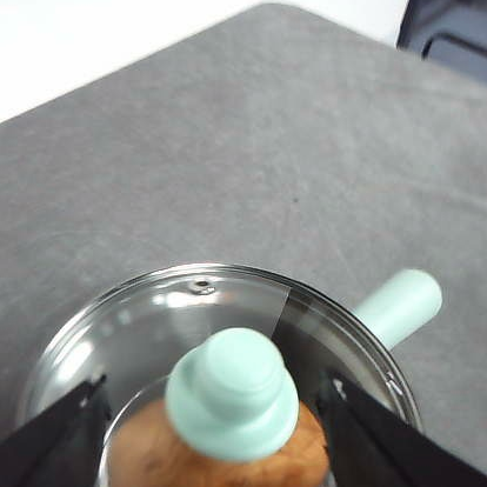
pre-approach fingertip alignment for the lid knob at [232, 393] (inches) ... right by 0.2, then down by 1.3
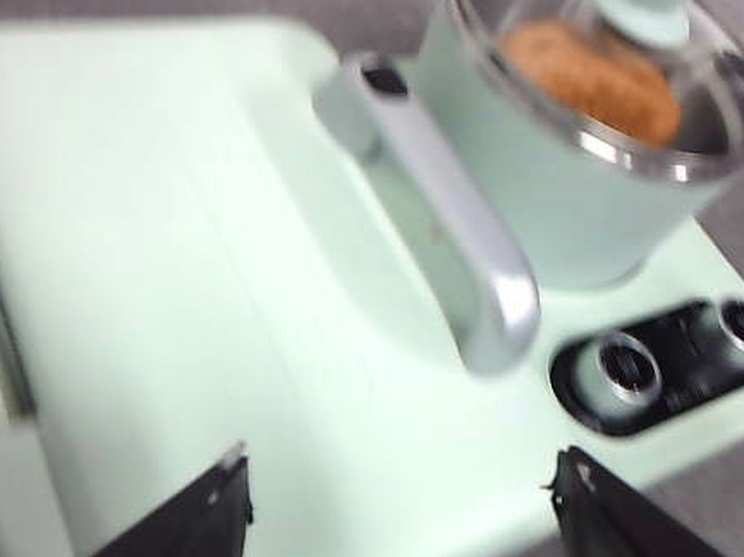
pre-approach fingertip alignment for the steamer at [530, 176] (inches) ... right by 2.0, then up by 0.1
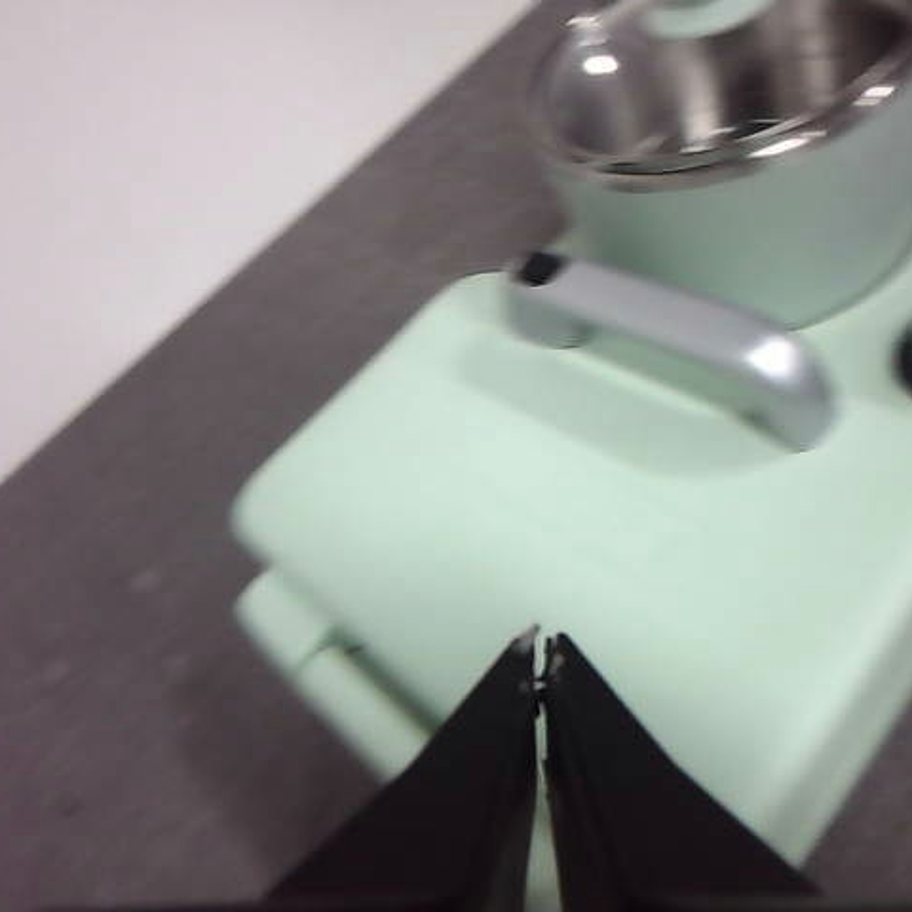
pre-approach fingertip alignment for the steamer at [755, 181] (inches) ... right by 2.9, then up by 2.2
